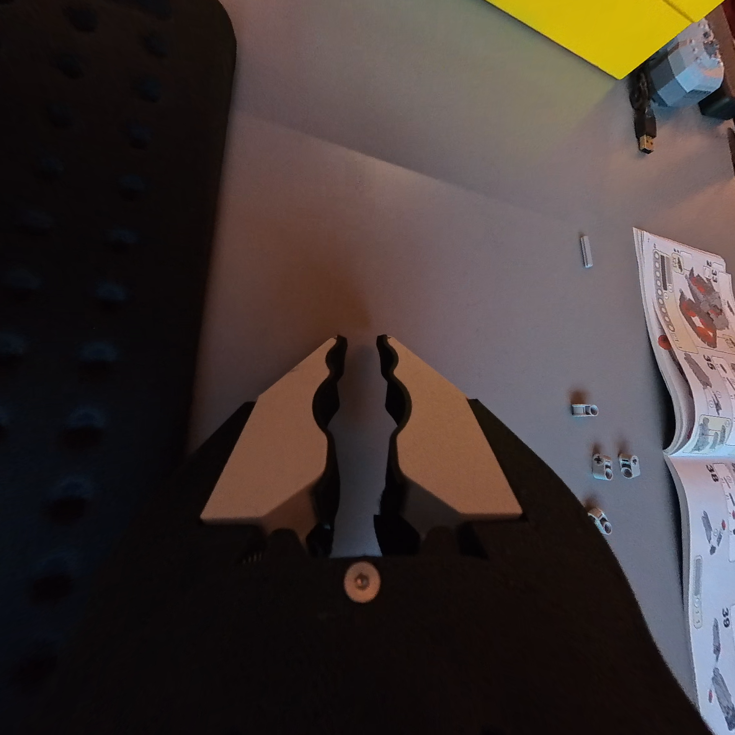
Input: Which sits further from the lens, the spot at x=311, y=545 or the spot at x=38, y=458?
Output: the spot at x=311, y=545
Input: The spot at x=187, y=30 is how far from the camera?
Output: around 5.2 in
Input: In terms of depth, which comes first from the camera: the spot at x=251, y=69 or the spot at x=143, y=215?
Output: the spot at x=143, y=215
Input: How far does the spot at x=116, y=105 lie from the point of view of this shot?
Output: around 4.6 in
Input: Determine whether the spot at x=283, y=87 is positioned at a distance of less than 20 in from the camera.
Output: yes
